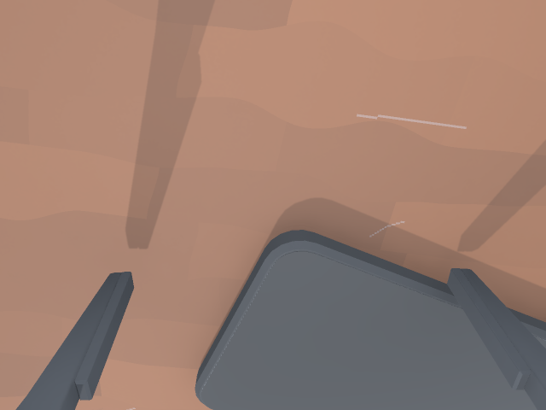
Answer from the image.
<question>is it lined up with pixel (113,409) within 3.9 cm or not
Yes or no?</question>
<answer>No</answer>
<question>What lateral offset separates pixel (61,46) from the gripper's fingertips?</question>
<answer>0.05 m to the left</answer>
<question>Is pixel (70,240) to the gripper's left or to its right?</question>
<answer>Left</answer>
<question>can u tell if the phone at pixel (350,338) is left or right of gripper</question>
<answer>Right</answer>
